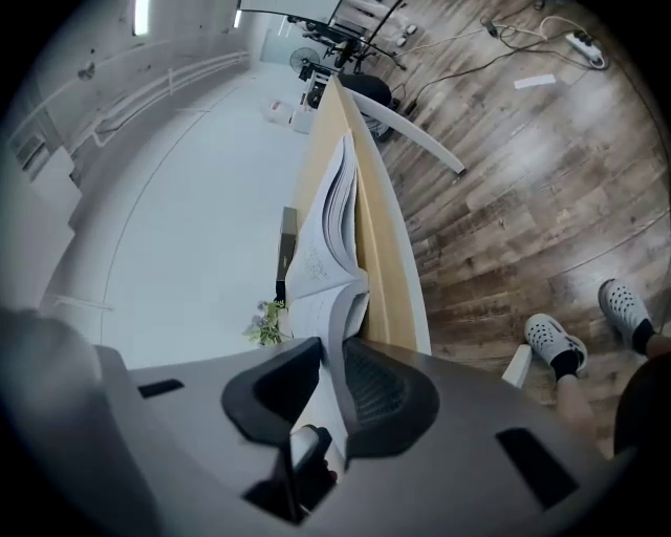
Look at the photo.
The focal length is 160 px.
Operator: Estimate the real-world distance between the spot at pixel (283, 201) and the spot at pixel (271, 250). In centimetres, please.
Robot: Estimated: 48.5 cm.
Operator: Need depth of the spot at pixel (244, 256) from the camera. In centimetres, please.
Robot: The depth is 101.8 cm.
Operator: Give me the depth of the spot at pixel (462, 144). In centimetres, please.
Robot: About 59.9 cm.
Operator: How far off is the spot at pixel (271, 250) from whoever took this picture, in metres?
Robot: About 1.106 m.
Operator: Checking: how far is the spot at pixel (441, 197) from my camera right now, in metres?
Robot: About 0.769 m.
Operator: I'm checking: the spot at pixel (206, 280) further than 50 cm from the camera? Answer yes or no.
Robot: yes
